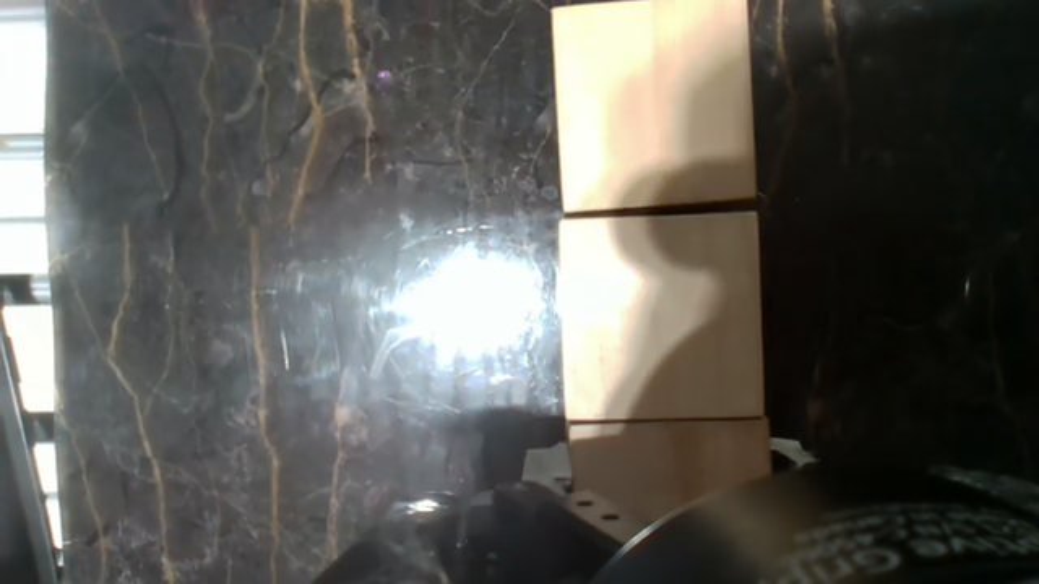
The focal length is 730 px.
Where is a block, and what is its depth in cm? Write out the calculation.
Location: (655, 107)
Endpoints: (556, 109), (751, 99)
Size in pixels = sqrt((751 - 556)^2 + (109 - 99)^2) = 195 px
Actual size: about 4.7 cm
Depth = focal length * actual size / size in pixels = 730 * 4.7 / 195 = 17.6 cm
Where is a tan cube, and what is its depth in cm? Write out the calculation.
Location: (651, 464)
Endpoints: (573, 473), (769, 468)
Size in pixels = sqrt((769 - 573)^2 + (473 - 468)^2) = 196 px
Actual size: about 4.8 cm
Depth = focal length * actual size / size in pixels = 730 * 4.8 / 196 = 17.9 cm
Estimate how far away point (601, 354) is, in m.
0.181
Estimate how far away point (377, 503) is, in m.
0.233
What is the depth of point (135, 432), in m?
0.235
